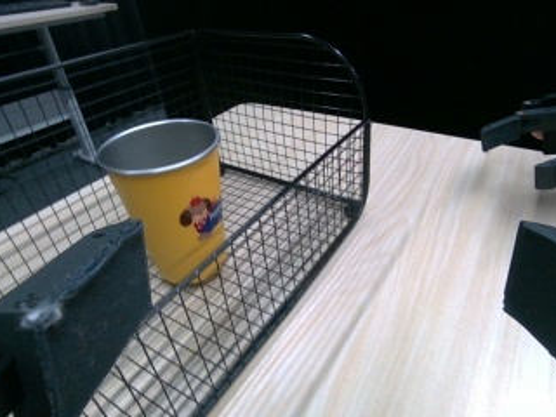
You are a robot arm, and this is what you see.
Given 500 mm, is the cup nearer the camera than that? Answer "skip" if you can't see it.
yes

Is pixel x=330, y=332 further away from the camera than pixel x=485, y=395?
yes

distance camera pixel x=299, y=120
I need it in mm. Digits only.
607

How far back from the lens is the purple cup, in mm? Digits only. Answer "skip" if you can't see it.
skip

